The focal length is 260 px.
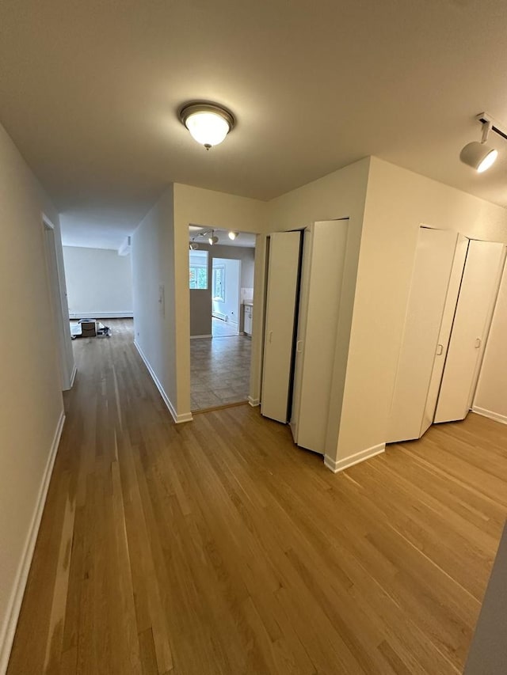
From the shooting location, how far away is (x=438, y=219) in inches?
93.7

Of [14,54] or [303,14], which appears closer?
[303,14]

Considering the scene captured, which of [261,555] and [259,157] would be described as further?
[259,157]

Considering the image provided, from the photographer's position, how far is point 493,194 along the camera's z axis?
2570mm

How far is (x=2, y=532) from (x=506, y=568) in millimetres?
1890

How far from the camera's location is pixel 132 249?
5.62m

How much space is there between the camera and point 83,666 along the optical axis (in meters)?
1.09

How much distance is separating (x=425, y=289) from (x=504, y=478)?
1.81 m

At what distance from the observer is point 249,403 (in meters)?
3.57

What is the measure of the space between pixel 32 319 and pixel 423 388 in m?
3.62

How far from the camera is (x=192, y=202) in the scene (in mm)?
2672

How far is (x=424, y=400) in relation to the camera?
9.18 feet

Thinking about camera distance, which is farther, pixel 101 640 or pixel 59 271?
pixel 59 271

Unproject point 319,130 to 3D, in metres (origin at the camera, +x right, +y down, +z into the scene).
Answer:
(0.40, -1.25, 1.59)

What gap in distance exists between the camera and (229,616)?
1.29 metres

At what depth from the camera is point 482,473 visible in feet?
7.84

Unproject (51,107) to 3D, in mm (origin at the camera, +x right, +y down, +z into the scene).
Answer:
(-1101, -1258, 1444)

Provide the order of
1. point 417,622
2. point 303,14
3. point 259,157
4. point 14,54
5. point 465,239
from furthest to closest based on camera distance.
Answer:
point 465,239 → point 259,157 → point 417,622 → point 14,54 → point 303,14

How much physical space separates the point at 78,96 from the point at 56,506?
8.28 ft

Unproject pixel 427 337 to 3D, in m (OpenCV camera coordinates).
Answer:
(1.73, 0.00, 2.63)

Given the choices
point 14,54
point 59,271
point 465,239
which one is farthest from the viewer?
point 59,271

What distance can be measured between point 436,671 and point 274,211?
345 cm

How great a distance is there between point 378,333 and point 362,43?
5.86 ft
